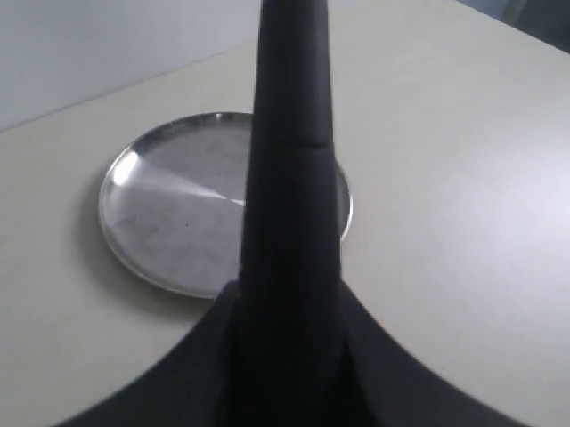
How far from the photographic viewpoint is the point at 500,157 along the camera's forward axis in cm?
54.8

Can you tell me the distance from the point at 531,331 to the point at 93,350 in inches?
14.95

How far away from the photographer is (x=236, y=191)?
1.577 ft

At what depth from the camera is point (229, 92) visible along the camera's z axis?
2.009 ft

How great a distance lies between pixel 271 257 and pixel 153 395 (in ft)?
0.097

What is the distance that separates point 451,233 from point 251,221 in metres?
0.422

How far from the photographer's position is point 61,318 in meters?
0.386

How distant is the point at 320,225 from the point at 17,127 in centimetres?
56.1

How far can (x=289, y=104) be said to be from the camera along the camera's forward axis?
0.089 meters

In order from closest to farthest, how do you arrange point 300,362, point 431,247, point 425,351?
point 300,362 → point 425,351 → point 431,247

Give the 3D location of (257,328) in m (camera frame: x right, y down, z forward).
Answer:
(-0.005, 0.025, 0.081)

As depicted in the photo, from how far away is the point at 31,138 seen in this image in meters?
0.533

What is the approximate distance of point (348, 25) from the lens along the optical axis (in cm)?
74.9

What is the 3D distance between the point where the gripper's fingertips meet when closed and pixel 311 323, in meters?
0.041

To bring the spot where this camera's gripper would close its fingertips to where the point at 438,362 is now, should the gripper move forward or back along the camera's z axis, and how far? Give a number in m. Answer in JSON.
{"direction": "forward", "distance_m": 0.252}

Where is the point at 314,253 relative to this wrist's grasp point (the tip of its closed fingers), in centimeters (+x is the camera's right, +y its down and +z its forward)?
(0.4, -2.1, -3.8)

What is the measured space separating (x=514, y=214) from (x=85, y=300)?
17.60 inches

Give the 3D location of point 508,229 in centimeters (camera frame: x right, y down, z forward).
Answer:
(24.0, 3.8, 47.3)

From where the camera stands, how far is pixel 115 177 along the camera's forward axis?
18.89 inches

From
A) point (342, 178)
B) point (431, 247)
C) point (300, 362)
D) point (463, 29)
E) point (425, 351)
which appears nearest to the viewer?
point (300, 362)

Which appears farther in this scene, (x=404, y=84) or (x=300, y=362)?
(x=404, y=84)

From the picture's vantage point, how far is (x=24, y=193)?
18.88 inches

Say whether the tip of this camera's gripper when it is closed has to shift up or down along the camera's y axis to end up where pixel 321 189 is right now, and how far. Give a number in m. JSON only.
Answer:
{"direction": "up", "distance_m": 0.033}

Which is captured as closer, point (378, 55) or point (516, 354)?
point (516, 354)

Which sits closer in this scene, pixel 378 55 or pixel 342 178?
pixel 342 178

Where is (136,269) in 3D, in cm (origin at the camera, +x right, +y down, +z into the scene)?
(-13.5, 7.0, 40.6)

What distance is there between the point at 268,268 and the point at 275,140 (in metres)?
0.025
